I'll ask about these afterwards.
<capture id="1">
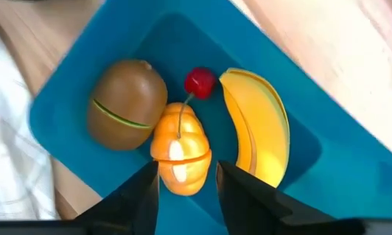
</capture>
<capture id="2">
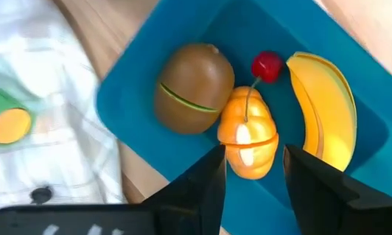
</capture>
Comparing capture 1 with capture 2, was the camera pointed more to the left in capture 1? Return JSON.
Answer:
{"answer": "no"}
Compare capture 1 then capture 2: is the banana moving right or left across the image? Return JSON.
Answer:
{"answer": "right"}
